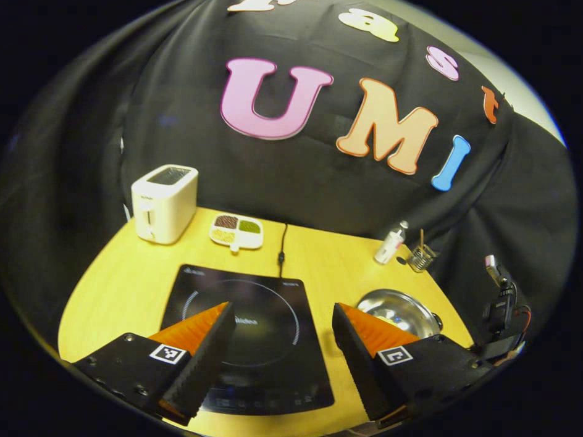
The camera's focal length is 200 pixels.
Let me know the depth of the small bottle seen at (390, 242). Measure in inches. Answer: about 23.9 inches
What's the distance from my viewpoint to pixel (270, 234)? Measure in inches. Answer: about 25.2 inches
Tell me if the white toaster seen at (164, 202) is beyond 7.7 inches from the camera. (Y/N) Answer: Y
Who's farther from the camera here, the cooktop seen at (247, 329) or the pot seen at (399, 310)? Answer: the pot
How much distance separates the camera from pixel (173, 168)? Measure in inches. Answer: about 20.6 inches
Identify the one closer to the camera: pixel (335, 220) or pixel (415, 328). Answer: pixel (415, 328)
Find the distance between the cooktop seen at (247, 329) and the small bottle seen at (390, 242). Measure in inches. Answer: about 21.3 inches
